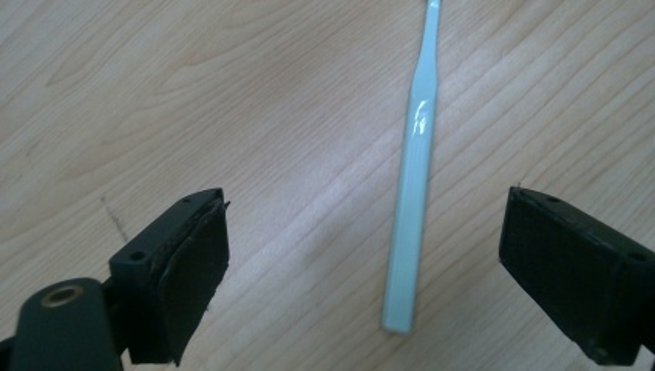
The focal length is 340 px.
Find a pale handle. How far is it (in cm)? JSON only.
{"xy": [414, 192], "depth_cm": 14.8}
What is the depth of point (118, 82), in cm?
18.9
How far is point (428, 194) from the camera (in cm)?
15.2
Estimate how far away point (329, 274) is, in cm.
15.5
